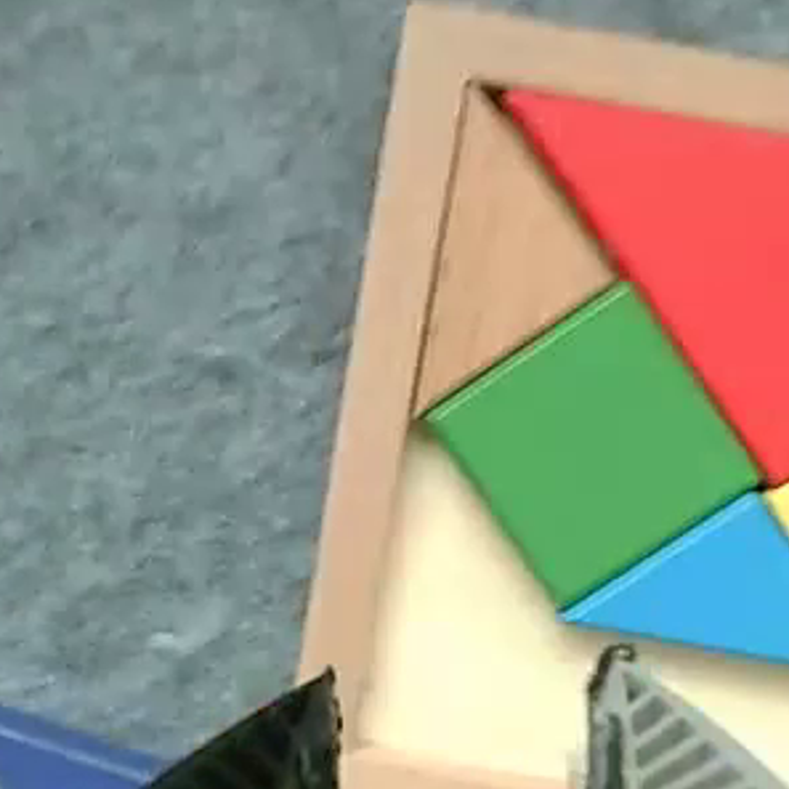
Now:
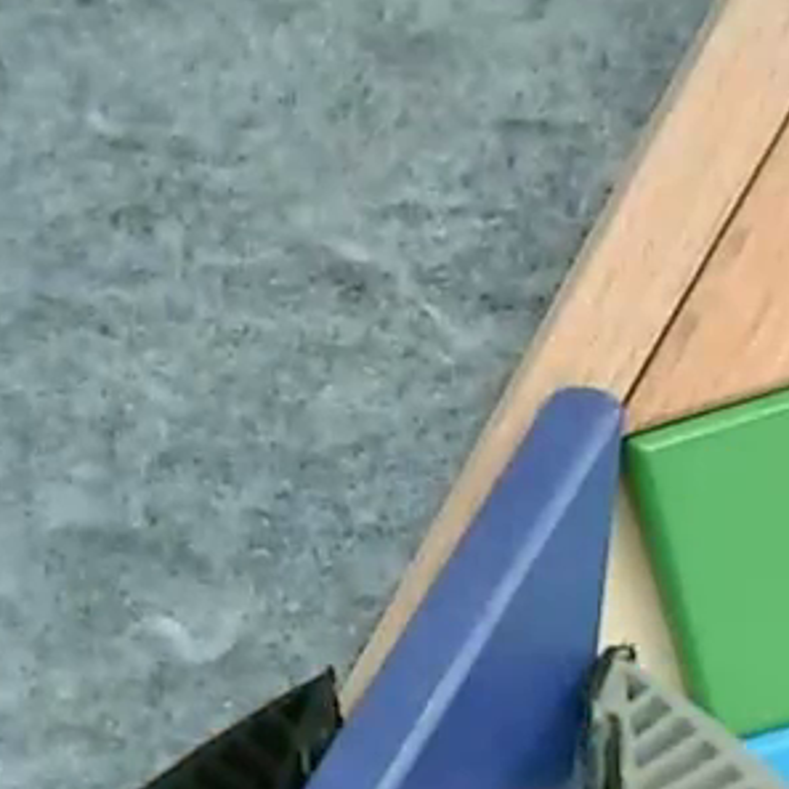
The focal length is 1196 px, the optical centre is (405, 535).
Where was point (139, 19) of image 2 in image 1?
[42, 252]
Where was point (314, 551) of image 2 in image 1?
[255, 557]
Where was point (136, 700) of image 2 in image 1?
[166, 696]
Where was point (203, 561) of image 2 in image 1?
[185, 584]
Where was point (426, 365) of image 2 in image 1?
[288, 411]
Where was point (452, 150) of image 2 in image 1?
[260, 269]
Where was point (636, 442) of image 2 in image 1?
[428, 418]
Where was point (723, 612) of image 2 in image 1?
[523, 514]
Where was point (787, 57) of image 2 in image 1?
[438, 147]
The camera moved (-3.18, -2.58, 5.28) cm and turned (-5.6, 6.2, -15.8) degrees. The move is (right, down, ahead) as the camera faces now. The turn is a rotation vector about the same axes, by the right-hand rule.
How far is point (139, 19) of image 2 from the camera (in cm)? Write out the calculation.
Same point in image 1: (42, 252)
Lens distortion: small
With the camera's turn undone = (42, 252) rotated by (5.6, -6.2, 15.8) degrees = (-2, -1)
Shift in x = -2 - 139 = -141 px
Pixels from centre = -2 - 405 = -407 px
Depth = (focal length × move right - pixels from centre × move ahead) / shift = (1196 × (-3.18) - (-407) × 5.28) / (-141) = (-3803.28 - (-2148.96)) / (-141) = -1654.32 / (-141) = 11.7 cm
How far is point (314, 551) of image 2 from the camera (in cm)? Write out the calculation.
Same point in image 1: (255, 557)
Lens distortion: small
With the camera's turn undone = (255, 557) rotated by (5.6, -6.2, 15.8) degrees = (138, 380)
Shift in x = 138 - 314 = -176 px
Pixels from centre = 138 - 405 = -267 px
Depth = (focal length × move right - pixels from centre × move ahead) / shift = (1196 × (-3.18) - (-267) × 5.28) / (-176) = (-3803.28 - (-1409.76)) / (-176) = -2393.52 / (-176) = 13.6 cm
